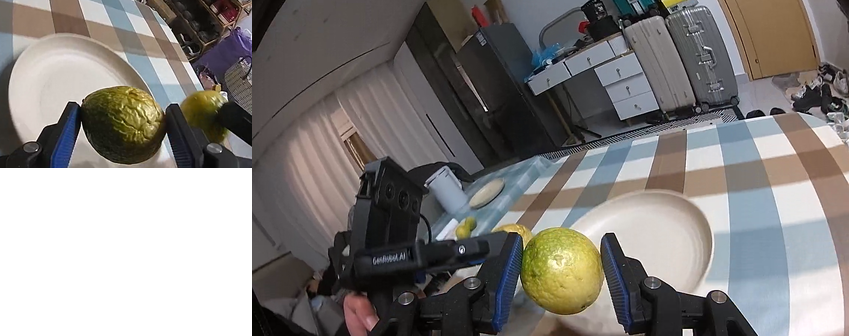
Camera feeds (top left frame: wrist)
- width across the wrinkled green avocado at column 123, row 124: 45 millimeters
